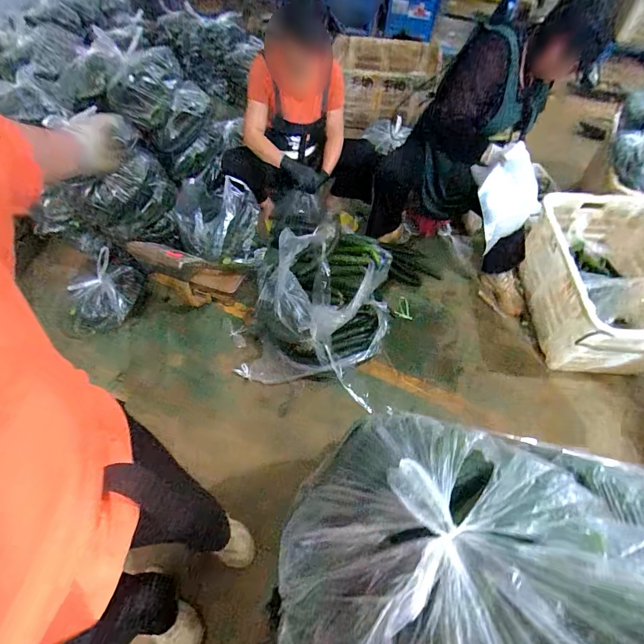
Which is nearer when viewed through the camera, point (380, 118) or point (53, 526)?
point (53, 526)

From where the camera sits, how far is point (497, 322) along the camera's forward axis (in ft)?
4.93

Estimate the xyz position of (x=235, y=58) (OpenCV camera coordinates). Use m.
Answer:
(-0.535, -1.626, 2.238)

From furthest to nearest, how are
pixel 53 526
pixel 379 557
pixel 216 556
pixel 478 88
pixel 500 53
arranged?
pixel 478 88 > pixel 500 53 > pixel 216 556 > pixel 379 557 > pixel 53 526

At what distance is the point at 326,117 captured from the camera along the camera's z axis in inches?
59.92

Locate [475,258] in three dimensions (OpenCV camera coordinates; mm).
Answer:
(714, -296, 1688)

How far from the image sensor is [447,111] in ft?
5.13

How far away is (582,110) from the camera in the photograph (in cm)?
209.3

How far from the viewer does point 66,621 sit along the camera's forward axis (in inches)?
13.14

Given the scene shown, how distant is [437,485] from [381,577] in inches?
4.32

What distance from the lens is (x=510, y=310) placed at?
1.52 meters

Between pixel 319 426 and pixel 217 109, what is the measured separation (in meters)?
2.19

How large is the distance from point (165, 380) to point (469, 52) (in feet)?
5.43

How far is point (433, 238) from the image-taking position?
5.886 feet

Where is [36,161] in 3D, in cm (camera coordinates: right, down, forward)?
(-106.4, -59.8, 135.6)

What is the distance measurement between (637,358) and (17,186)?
90.44 inches

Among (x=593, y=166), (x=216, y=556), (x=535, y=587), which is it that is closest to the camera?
(x=535, y=587)

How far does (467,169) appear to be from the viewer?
151.9 cm

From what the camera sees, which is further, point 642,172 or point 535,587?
point 642,172

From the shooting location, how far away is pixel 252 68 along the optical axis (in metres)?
2.17

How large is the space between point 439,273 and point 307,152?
80.0 cm

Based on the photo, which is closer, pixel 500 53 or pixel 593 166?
pixel 500 53

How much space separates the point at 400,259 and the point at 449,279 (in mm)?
235
